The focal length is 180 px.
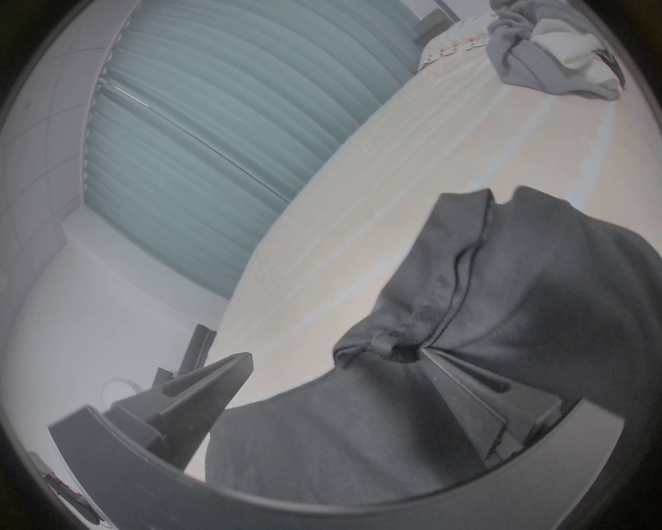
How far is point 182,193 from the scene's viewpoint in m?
1.22

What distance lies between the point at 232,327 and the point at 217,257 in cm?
141.3

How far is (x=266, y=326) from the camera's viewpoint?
0.938ft

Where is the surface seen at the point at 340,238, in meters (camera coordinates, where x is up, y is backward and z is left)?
(0.036, -0.236, -0.014)

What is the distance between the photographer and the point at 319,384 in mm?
119

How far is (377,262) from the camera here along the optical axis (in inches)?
5.96

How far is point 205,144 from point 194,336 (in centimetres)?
187.6

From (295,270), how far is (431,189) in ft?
0.81

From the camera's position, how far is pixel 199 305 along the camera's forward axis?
6.089 ft

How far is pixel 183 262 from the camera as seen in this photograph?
1669mm

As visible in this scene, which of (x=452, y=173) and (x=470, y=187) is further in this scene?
(x=452, y=173)

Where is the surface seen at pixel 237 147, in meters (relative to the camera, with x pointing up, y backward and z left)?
(0.846, -1.056, 0.670)

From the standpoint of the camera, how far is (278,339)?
228 mm

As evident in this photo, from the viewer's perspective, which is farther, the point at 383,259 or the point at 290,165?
the point at 290,165

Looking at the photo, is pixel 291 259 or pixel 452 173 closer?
pixel 452 173

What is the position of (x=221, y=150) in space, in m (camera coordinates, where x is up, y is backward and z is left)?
(0.843, -1.053, 0.800)

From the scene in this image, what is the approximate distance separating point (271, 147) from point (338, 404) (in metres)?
1.40

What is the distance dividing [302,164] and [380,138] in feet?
3.13

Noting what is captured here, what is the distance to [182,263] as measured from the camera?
5.487 ft

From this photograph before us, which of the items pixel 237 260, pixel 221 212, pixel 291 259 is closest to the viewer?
pixel 291 259

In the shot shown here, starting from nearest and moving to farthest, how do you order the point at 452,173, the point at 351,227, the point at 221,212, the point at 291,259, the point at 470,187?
the point at 470,187 < the point at 452,173 < the point at 351,227 < the point at 291,259 < the point at 221,212

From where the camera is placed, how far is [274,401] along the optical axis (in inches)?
5.81

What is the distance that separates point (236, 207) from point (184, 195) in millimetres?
525
